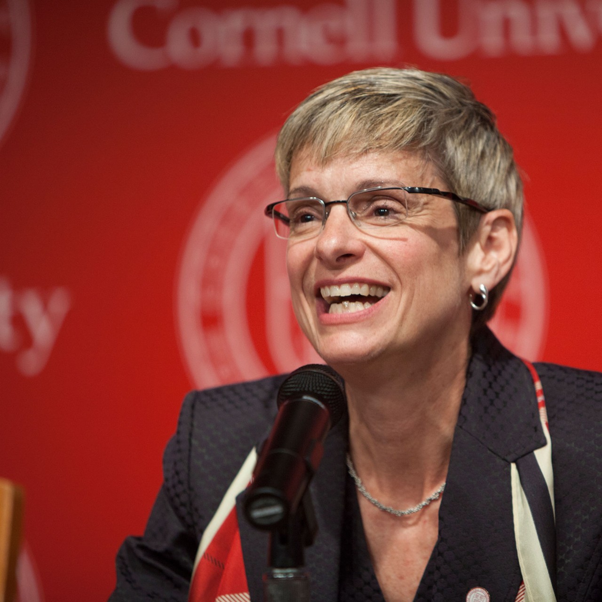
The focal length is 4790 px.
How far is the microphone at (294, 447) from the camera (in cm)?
335.9
